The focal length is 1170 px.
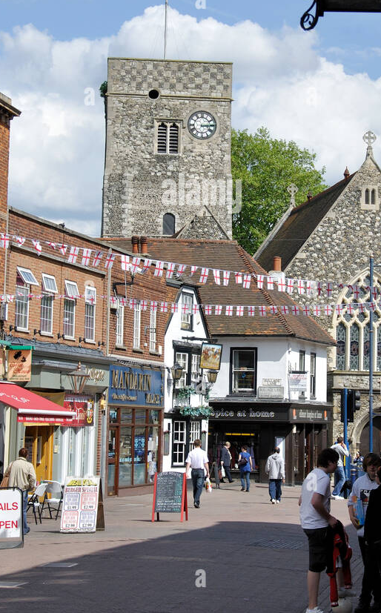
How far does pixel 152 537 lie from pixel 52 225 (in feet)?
42.8

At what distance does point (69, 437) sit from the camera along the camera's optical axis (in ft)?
112

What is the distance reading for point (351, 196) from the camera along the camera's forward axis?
58280 mm

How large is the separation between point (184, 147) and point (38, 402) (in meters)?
47.0

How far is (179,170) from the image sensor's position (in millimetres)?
72110

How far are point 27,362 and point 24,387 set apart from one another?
4.59 ft

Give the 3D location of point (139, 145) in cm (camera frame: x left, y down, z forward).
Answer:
(318, -1006, 7303)

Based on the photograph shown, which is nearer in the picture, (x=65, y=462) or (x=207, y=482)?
(x=65, y=462)

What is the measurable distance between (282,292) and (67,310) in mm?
20066

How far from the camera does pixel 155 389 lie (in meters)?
41.7

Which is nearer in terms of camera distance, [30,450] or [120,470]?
[30,450]

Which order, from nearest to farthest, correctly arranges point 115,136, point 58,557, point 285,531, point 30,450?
point 58,557 → point 285,531 → point 30,450 → point 115,136

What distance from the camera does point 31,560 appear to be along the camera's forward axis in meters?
17.4

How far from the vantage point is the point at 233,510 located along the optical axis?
99.5ft

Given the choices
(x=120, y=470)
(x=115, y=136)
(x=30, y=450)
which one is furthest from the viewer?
(x=115, y=136)

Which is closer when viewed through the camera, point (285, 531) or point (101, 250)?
point (285, 531)

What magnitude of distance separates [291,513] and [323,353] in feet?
81.1

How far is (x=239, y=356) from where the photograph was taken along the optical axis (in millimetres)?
49890

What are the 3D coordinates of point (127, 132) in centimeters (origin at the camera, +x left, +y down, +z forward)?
(393, -1091, 7304)

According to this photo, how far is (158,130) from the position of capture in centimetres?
7326

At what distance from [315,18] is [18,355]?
2367 cm

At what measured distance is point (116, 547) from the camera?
64.3 ft

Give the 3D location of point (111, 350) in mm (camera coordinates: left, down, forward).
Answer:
(2516, 1387, 37609)
